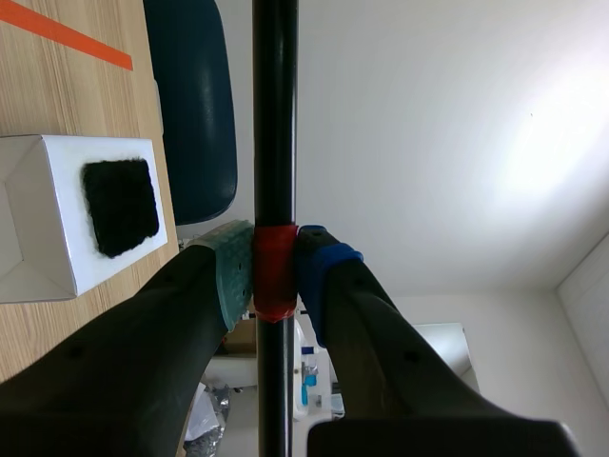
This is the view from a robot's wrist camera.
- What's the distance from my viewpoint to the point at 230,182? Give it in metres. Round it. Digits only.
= 0.7
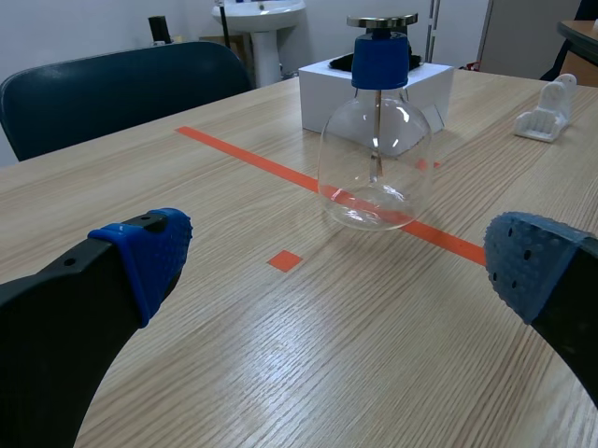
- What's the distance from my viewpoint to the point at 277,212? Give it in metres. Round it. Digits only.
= 0.3
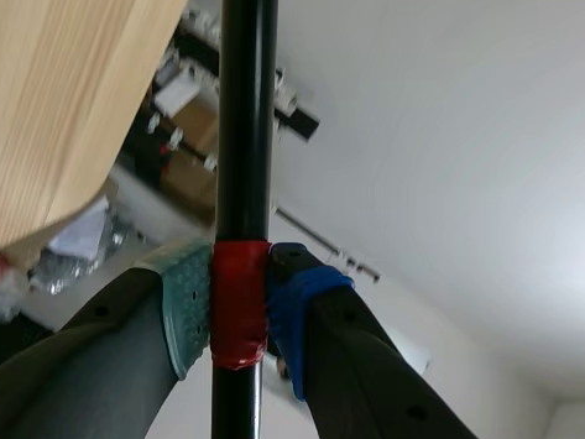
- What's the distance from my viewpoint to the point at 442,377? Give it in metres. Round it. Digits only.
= 2.4
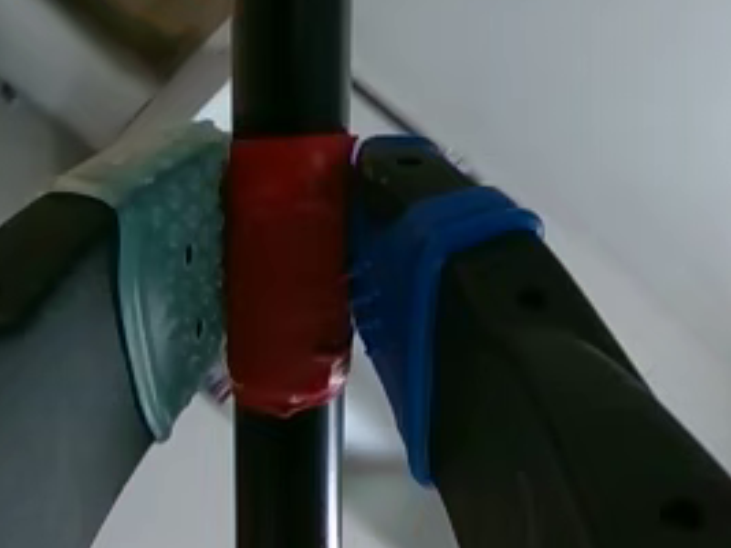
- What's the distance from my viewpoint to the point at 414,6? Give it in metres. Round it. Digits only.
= 2.2
